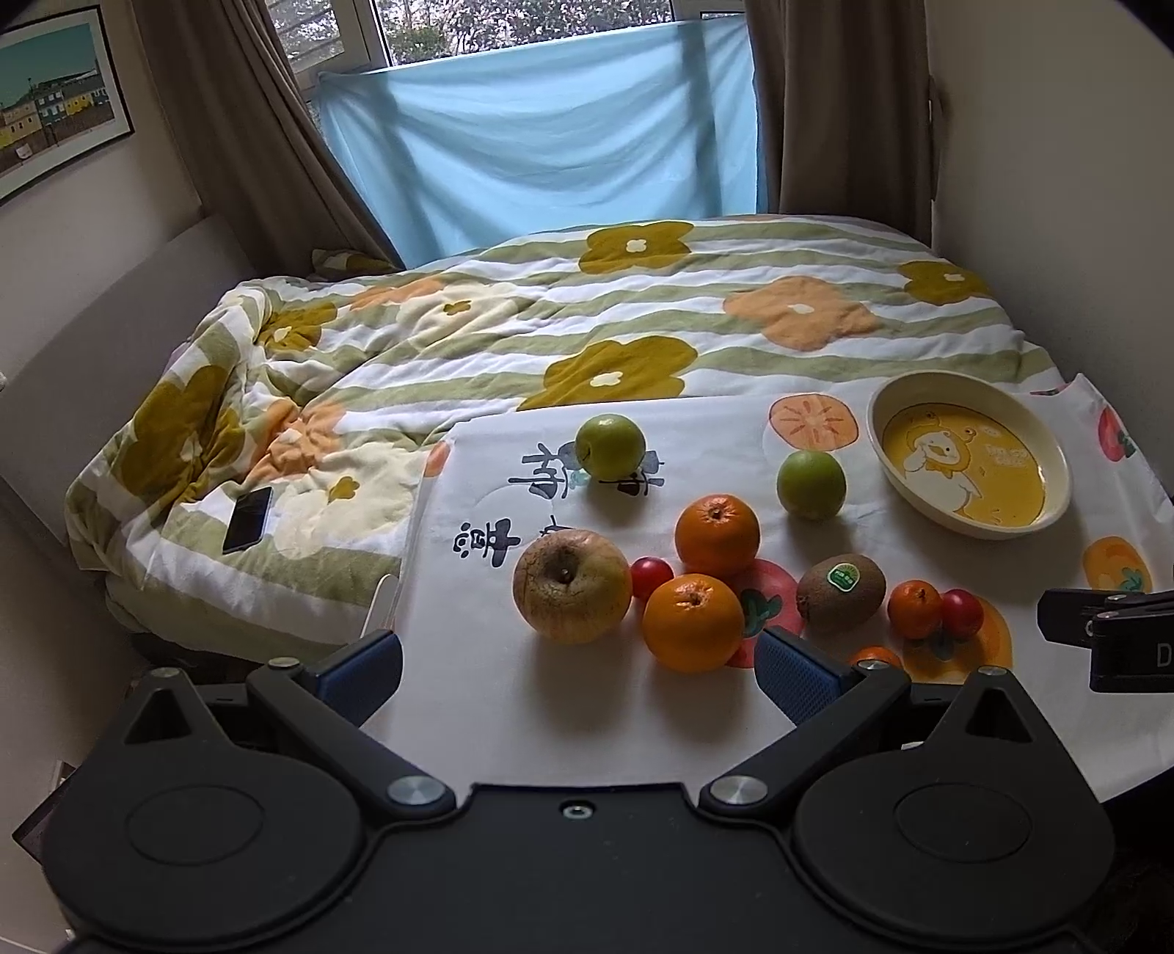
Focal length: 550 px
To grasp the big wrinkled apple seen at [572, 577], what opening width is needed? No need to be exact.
71 mm
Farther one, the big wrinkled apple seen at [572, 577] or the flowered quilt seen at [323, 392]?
the flowered quilt
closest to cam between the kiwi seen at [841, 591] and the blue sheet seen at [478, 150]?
the kiwi
